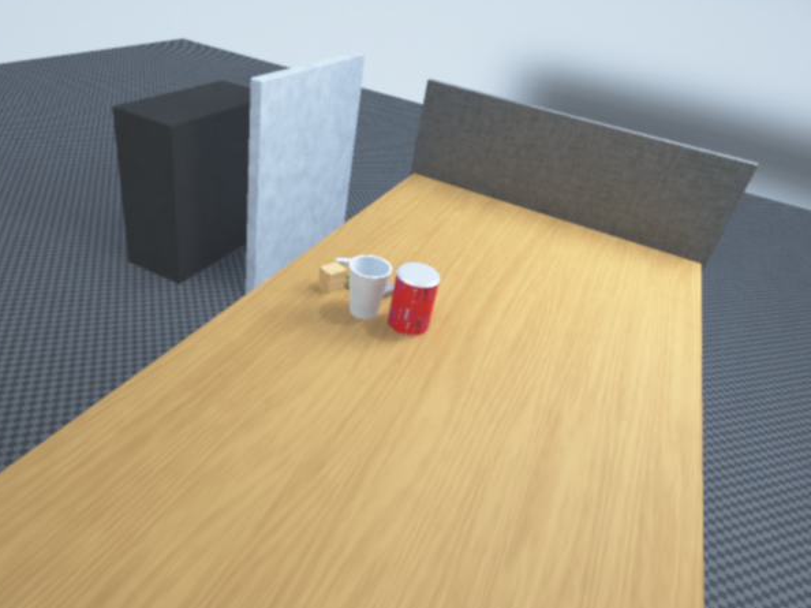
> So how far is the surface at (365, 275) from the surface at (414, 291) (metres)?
0.126
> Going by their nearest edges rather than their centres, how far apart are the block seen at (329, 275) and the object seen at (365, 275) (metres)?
0.043
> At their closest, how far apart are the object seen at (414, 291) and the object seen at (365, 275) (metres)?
0.011
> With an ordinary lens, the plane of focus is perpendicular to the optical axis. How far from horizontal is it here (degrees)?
56
